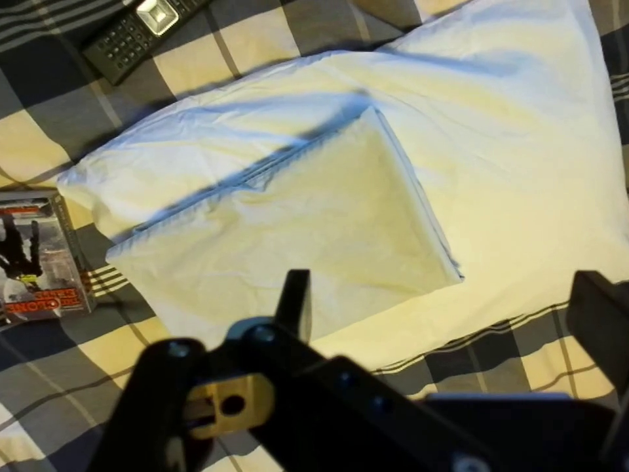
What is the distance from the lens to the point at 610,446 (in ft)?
0.231

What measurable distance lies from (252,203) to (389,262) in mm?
180

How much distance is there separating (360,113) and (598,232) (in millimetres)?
353

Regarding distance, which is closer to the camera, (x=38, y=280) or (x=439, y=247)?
(x=439, y=247)

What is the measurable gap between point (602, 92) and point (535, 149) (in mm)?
101

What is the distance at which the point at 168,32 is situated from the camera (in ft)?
1.767

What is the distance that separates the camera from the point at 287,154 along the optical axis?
0.544m

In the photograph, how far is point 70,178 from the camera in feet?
1.881

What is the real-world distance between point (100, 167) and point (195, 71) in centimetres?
15.3

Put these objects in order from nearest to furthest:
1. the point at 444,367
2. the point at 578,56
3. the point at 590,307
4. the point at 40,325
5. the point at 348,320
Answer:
the point at 590,307, the point at 578,56, the point at 348,320, the point at 40,325, the point at 444,367

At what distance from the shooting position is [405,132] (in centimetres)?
53.7

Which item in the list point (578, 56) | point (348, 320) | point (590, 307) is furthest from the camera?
point (348, 320)

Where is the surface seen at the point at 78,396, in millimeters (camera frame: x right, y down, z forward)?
(-358, 245, 760)

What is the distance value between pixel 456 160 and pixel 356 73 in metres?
0.150

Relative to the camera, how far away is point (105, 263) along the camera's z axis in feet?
2.198

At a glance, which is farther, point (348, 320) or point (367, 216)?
point (348, 320)

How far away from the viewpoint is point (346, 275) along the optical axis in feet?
1.980

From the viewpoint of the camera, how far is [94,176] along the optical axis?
0.563 meters

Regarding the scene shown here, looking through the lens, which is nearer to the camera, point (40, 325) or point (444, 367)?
point (40, 325)

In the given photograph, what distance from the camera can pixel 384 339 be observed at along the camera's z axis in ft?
2.200

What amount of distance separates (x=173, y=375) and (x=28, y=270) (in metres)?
0.643

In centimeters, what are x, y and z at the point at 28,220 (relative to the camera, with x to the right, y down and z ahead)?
(-35.0, -1.9, 61.7)

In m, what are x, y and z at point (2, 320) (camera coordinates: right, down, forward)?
(-0.422, 0.115, 0.685)
